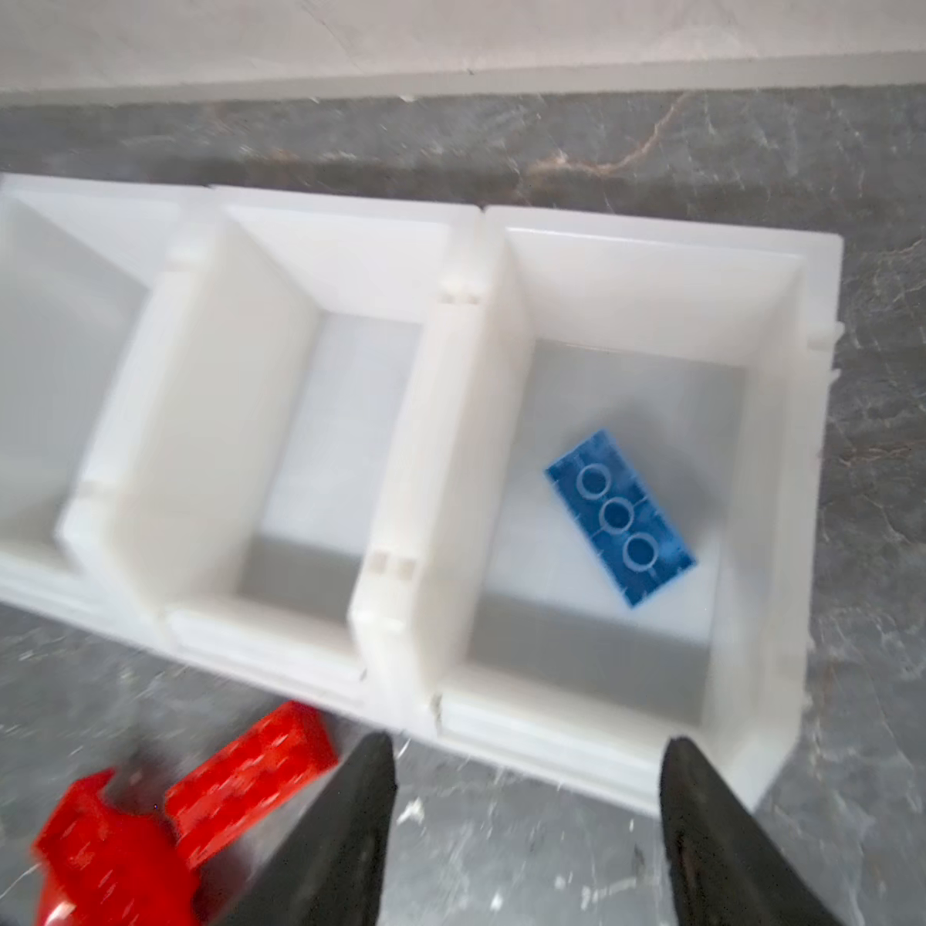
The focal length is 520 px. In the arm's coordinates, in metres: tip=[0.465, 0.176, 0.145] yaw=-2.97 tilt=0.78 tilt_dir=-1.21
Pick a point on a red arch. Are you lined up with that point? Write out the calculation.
Red arch: at (111, 849)
Spot straight below the gripper: (578, 687)
Error right in the image ≈ -0.199 m
Error up in the image ≈ -0.063 m
Image right, in the arm's axes = (cos(yaw), sin(yaw)) = (cos(-2.97), sin(-2.97)) = (-0.985, -0.171)
Image up, in the arm's axes = (-sin(yaw), cos(yaw)) = (0.171, -0.985)
Move = error right * image right + error up * image up = -0.199 * (-0.985, -0.171) + (-0.063) * (0.171, -0.985) = (0.185, 0.096) m
Target = tip + move = (0.465, 0.176) + (0.185, 0.096) = (0.650, 0.272) m
Length of the move = sqrt(0.185^2 + 0.096^2) = 0.208 m
Lined up (within 0.02 m)? 0.208 >= 0.02, so no
